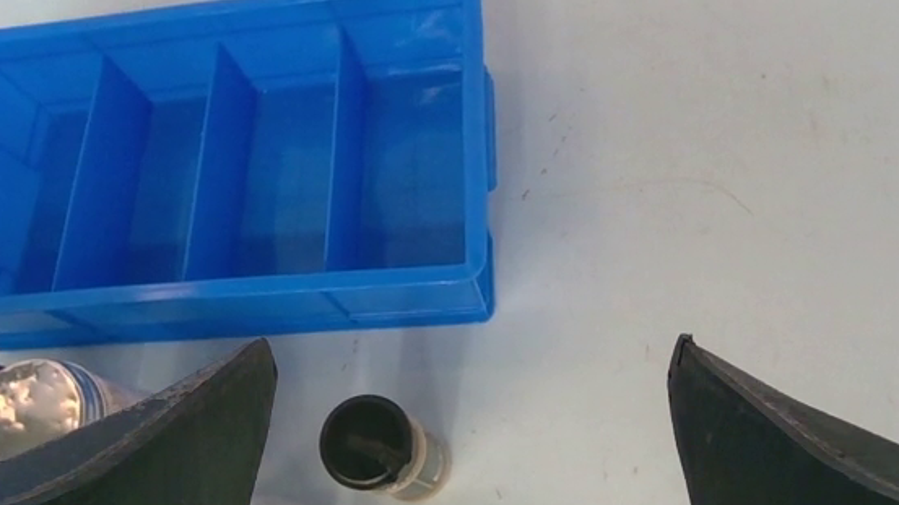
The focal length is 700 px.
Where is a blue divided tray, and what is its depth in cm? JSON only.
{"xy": [204, 172], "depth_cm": 42.5}
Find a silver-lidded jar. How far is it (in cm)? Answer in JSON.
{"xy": [41, 397], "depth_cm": 28.3}
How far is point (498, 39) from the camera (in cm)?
49.8
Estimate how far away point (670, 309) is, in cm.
41.1
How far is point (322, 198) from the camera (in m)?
0.47
